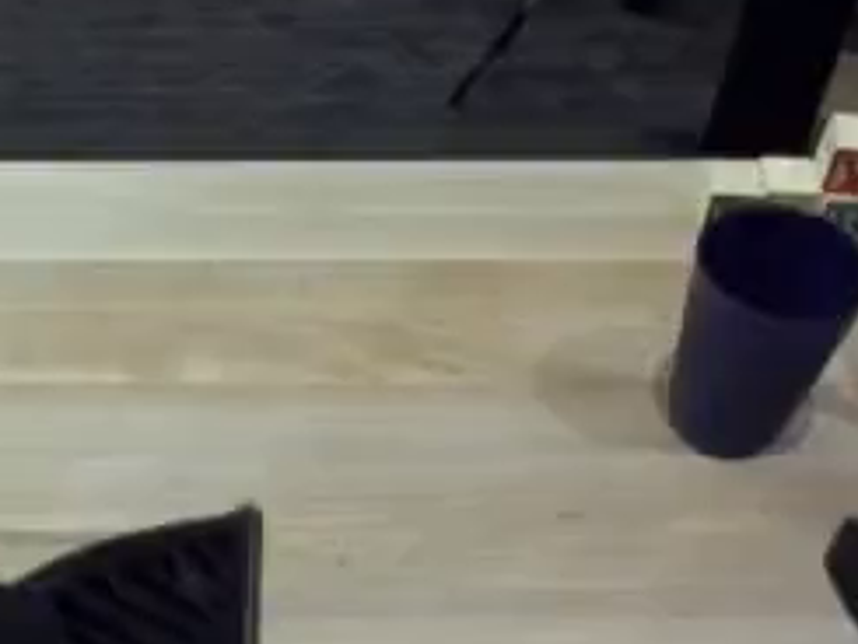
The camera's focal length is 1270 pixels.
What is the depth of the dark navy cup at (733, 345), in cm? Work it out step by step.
Physical size ~ 11.3 cm
Edges: (677, 433), (816, 218)
Size in the image = sqrt((816 - 677)**2 + (433 - 218)**2) = 256 px
Depth = focal length * physical size / size in the image = 1270 * 11.3 / 256 = 56.1 cm
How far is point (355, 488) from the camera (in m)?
0.577
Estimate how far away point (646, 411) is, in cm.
60.1
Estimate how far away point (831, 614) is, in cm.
53.6
